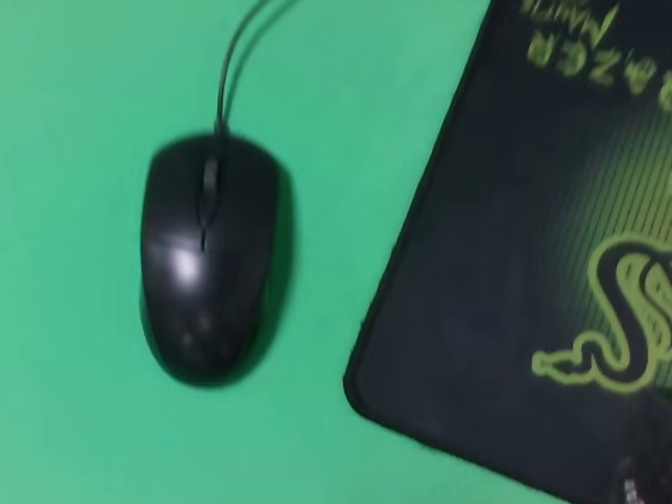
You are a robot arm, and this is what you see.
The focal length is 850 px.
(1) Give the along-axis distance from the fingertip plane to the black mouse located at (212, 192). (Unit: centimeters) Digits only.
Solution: 23.6
